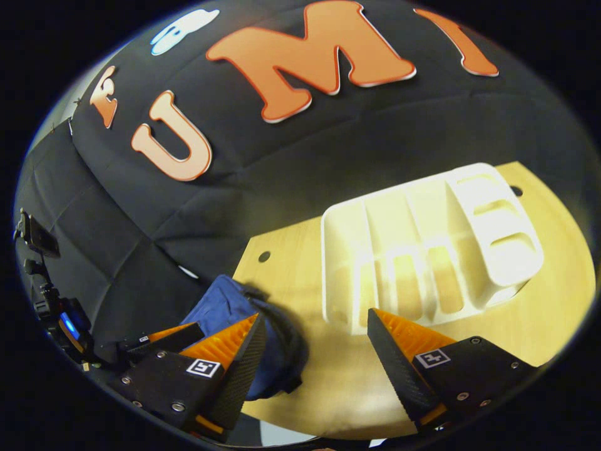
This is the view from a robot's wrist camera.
I'd like to know the distance between point (422, 188) and point (425, 277). Measure in inches. Answer: 8.0 inches
What depth does the camera see point (425, 277) at? Measure in inches. Answer: 13.3 inches
How far does the camera sit from point (310, 265)? Measure in inches. Answer: 21.8 inches
What is the depth value of point (422, 188)? Measure in inches. Answer: 11.5 inches
distance point (253, 189) and point (285, 118)
Measure in inches. Answer: 10.6 inches
I'd like to know which is nearer the camera: point (285, 118) or point (253, 189). Answer: Point (285, 118)
Tell me the distance from the viewpoint to point (201, 193). Measure in inches. Answer: 23.4 inches
So how far is point (205, 146) from point (310, 265)? Measure in inches. Answer: 18.3 inches
